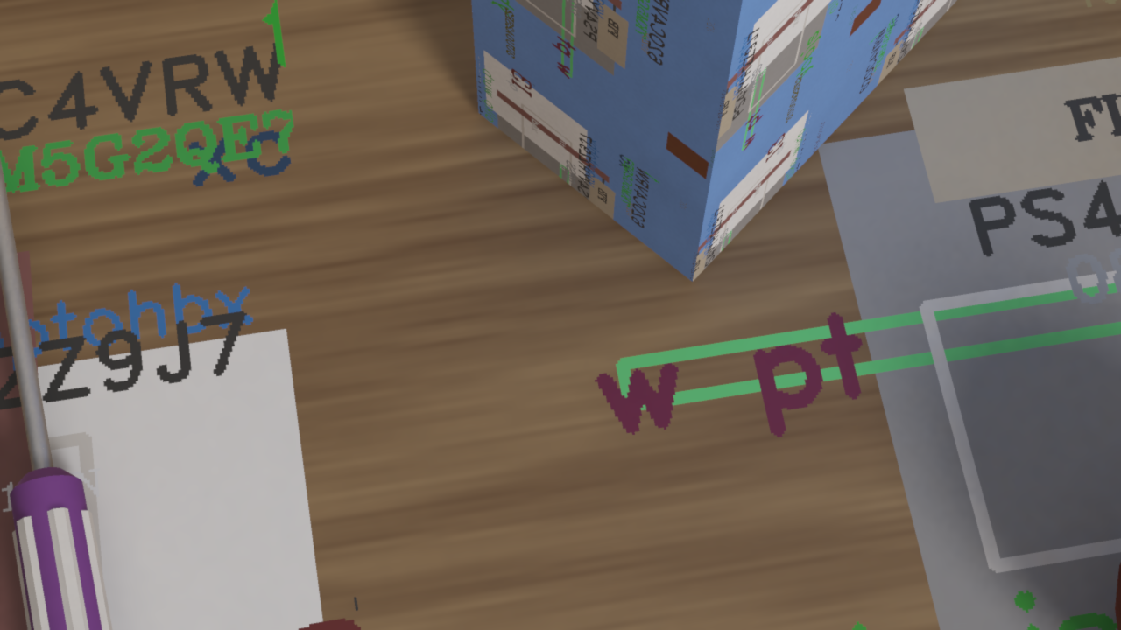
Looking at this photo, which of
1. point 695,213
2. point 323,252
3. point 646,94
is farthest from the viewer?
point 323,252

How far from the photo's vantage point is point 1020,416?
0.387 metres

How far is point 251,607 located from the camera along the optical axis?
0.370 metres

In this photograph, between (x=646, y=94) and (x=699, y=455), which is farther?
(x=699, y=455)

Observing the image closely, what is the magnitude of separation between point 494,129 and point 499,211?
2.0 cm

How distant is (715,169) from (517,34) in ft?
0.159

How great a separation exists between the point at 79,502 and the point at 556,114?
0.395 ft

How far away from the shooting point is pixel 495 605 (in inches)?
14.60

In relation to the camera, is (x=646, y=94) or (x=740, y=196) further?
(x=740, y=196)

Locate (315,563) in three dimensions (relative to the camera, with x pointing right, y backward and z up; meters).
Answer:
(-0.048, -0.374, -0.049)

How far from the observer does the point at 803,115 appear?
37.9 cm

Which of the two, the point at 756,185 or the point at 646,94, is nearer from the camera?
the point at 646,94

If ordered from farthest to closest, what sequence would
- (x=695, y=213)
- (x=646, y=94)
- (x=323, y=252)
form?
1. (x=323, y=252)
2. (x=695, y=213)
3. (x=646, y=94)

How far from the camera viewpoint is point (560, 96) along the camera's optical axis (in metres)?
0.375

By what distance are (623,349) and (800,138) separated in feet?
0.184

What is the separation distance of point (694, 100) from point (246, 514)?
12.3 cm

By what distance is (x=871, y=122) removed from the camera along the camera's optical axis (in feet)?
1.356

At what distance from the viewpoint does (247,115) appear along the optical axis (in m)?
0.413

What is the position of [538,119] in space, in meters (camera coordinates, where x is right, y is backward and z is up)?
(-0.005, -0.392, 0.040)

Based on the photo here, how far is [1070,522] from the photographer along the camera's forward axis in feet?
1.241

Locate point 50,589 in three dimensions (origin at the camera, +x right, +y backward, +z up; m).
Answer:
(-0.095, -0.357, -0.051)

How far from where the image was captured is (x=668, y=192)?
0.372 metres

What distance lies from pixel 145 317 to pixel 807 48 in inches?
5.78
